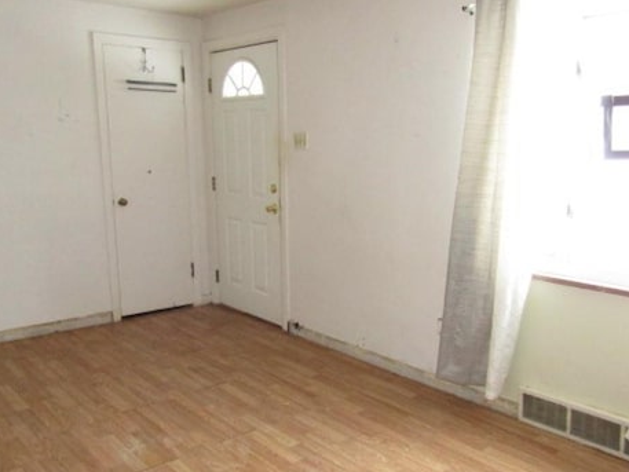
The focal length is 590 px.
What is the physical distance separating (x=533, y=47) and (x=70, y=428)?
2.91m

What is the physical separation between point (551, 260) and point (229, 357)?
2.20 metres

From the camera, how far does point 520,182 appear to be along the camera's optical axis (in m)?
2.75

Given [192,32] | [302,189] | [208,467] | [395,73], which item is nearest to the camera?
[208,467]

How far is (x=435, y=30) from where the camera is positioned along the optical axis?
3224 mm

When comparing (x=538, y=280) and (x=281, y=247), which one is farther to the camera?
(x=281, y=247)

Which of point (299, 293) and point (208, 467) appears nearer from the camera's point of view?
point (208, 467)

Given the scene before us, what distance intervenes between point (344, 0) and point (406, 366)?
2.33 meters

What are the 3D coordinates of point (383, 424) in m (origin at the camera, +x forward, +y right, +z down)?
(2.99, 0.36, 0.98)

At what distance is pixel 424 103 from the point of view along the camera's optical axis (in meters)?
3.32

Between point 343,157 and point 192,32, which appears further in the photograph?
point 192,32

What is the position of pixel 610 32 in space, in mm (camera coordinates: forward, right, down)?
(2625, 1335, -917)

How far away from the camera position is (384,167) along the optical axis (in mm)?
3602

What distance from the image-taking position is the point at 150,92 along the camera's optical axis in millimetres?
4838

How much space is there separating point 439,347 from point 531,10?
70.1 inches

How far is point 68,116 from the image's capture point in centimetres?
448

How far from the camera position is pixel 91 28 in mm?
4517

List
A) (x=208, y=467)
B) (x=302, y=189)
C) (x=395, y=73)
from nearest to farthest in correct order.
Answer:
(x=208, y=467), (x=395, y=73), (x=302, y=189)

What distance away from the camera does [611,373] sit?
103 inches

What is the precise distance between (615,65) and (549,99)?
326 millimetres

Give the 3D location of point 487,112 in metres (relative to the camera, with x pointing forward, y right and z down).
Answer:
(2.88, 0.86, -0.61)

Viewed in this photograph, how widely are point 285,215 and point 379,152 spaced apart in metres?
1.07

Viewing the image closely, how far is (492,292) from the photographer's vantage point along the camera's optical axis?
293 cm
